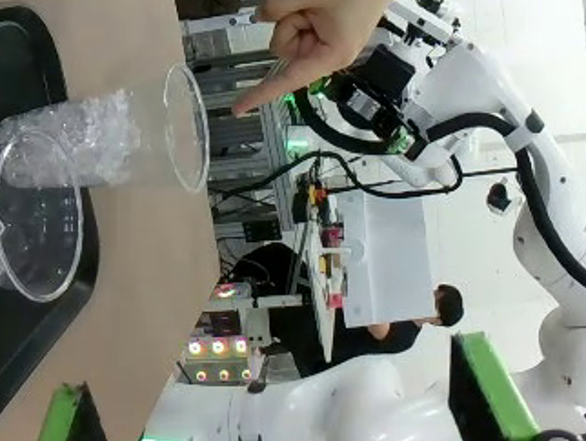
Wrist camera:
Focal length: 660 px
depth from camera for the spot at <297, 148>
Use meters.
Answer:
2.59 meters
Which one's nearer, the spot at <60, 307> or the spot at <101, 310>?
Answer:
the spot at <60, 307>
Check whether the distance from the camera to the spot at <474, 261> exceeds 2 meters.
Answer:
yes
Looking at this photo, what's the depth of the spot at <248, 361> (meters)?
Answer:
3.07 meters
